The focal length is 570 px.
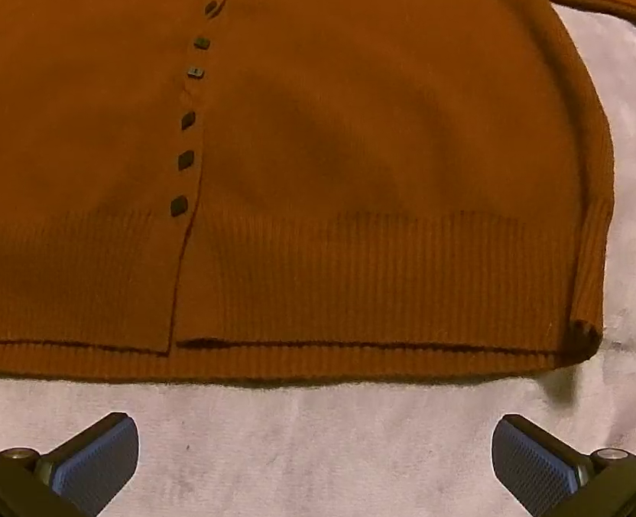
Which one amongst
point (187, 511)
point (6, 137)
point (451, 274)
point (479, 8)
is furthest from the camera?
point (479, 8)

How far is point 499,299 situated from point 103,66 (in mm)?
284

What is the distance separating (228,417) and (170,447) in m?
0.030

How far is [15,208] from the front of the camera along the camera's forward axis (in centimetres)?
28.8

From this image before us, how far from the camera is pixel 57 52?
35.8 centimetres

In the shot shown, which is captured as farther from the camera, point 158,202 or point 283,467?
point 158,202

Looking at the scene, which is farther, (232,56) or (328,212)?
(232,56)

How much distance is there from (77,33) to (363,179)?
0.250 meters

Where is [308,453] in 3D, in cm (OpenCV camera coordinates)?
(-0.4, 8.6, 24.1)

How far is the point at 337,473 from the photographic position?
9.31 inches

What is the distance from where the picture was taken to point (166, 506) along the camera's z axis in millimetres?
233

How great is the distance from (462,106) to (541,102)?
0.163ft

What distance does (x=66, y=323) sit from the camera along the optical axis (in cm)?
26.4

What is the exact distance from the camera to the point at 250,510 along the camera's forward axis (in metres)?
0.231

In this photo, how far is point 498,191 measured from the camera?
10.72 inches

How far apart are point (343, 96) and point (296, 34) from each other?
0.071 m

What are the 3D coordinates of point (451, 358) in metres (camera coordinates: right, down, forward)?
(0.059, 0.044, 0.246)

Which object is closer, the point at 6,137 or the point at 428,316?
the point at 428,316

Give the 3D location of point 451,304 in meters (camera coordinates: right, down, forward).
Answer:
(0.060, 0.021, 0.252)

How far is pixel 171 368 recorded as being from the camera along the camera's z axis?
0.843 ft

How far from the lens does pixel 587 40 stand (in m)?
0.348

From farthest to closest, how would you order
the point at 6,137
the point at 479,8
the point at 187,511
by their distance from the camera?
the point at 479,8 > the point at 6,137 > the point at 187,511

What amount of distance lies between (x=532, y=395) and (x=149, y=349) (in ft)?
0.587
